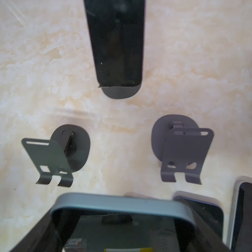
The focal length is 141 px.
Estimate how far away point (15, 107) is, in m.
0.298
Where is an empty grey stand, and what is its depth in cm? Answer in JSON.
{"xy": [185, 153], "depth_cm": 19.6}
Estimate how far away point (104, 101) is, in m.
0.274
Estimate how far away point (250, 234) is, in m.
0.197
